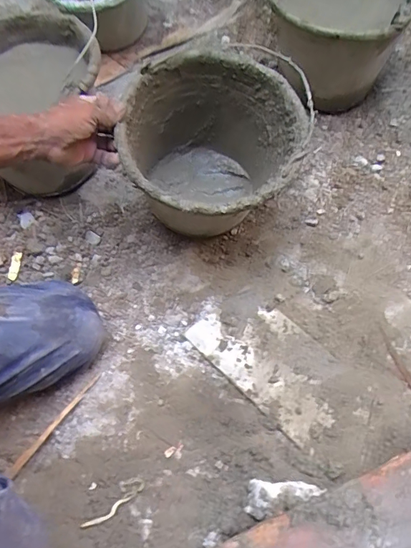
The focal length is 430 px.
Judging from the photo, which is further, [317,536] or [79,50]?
[79,50]

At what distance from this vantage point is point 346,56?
771 millimetres

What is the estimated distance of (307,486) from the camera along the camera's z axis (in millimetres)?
561

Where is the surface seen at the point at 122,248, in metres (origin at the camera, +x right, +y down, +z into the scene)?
(-0.152, -0.047, 0.786)

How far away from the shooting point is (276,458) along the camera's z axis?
59.7 cm

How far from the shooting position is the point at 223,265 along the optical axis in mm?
766

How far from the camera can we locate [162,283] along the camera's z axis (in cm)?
75.3

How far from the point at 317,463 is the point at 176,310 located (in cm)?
31.8

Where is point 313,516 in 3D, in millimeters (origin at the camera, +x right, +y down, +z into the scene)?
(118, 265, 466)

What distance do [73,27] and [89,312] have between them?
51.2cm

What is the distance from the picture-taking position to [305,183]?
2.786 ft

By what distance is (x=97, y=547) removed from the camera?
21.18 inches

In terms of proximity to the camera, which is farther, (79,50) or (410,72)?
(410,72)

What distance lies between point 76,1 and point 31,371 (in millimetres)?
738

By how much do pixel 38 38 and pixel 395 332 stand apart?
80.7 centimetres

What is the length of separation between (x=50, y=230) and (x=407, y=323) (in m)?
0.658

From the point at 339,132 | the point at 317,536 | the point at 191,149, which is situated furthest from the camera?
the point at 339,132

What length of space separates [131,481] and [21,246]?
46.0 cm

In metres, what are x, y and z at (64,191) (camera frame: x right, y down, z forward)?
(-0.277, -0.162, 0.836)

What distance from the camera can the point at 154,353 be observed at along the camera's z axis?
68.3cm

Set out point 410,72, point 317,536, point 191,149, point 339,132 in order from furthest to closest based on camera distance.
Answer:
point 410,72
point 339,132
point 191,149
point 317,536

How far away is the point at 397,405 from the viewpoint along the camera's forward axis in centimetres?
63.9

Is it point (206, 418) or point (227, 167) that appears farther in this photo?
point (227, 167)
